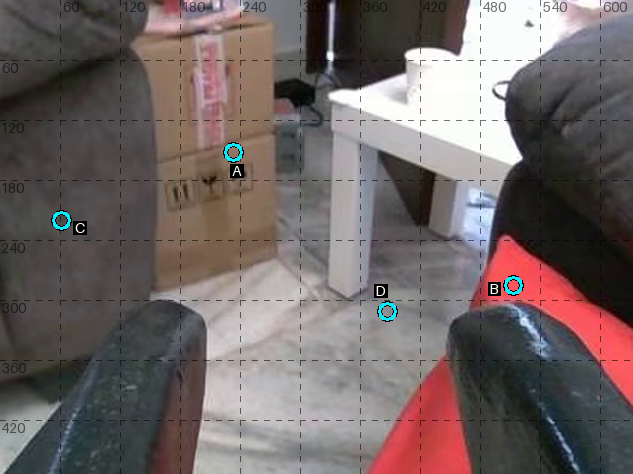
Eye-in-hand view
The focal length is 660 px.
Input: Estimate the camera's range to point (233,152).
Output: 41.5 in
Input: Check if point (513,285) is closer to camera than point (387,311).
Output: yes
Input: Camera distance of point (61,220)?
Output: 29.3 in
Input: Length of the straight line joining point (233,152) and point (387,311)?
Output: 14.1 in
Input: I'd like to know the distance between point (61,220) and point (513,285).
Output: 20.9 in
